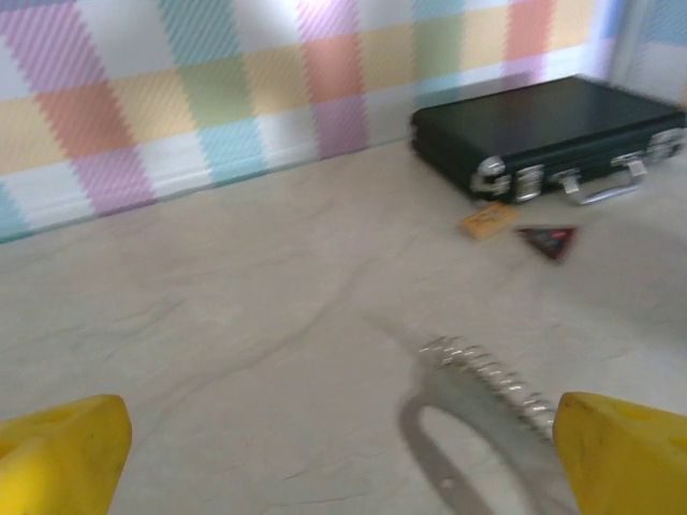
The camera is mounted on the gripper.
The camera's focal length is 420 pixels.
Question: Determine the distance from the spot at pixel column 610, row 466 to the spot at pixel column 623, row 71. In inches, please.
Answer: 37.4

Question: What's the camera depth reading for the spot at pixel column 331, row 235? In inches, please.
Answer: 19.5

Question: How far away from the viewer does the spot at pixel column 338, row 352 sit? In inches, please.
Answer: 14.0

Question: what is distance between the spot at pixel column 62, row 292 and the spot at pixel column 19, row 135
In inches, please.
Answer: 9.0

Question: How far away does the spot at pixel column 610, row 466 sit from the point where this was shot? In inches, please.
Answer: 3.0

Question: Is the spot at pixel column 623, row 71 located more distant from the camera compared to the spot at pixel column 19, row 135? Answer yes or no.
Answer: yes

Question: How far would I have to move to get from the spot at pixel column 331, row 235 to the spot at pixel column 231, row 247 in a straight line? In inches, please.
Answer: 4.7

